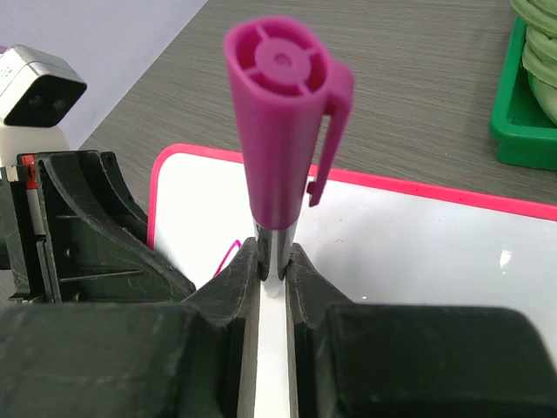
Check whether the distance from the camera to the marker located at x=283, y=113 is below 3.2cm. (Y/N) N.
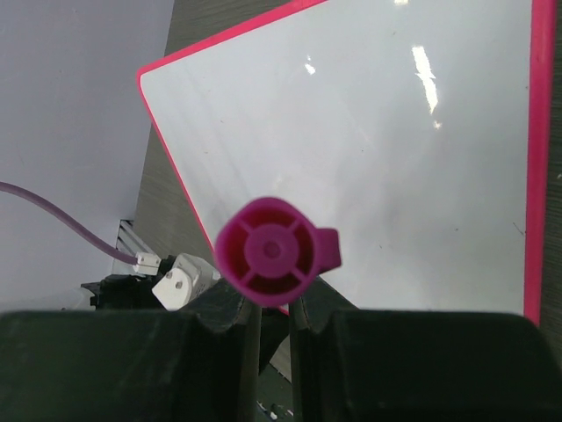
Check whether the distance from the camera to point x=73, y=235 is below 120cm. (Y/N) Y.
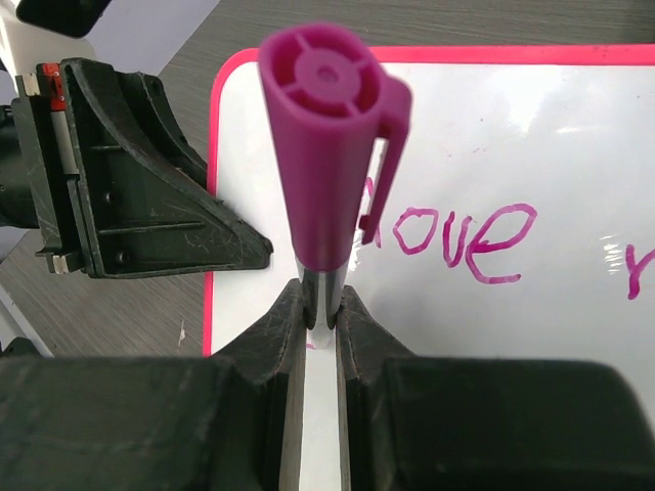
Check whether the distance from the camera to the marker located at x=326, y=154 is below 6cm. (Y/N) Y.
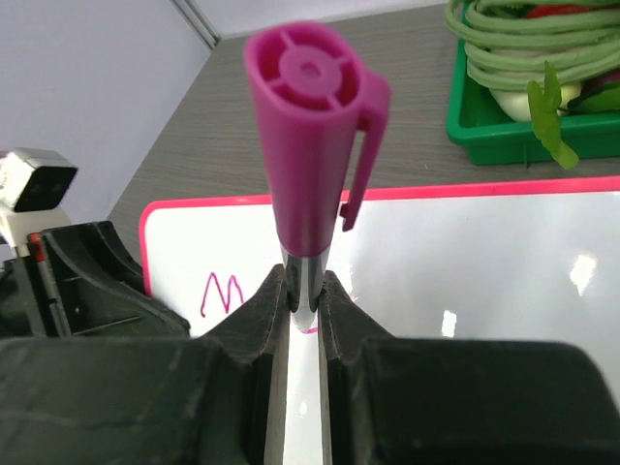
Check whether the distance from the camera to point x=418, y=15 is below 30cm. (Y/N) N.
